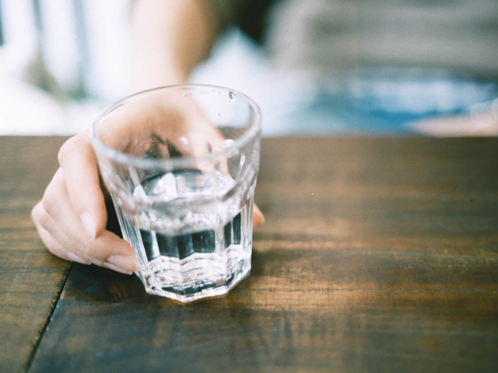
- What width must the gripper clear to close on the clear glass tumbler located at x=182, y=185?
- Around 75mm.
- The length of the glass base located at x=191, y=279 is what?
- Around 55mm.
- Checking: how far is the glass base located at x=191, y=279 from my camera right now?
- Around 327mm.
- Distance of the clear glass tumbler located at x=182, y=185 relative to the glass base located at x=191, y=279?
- Around 49mm.
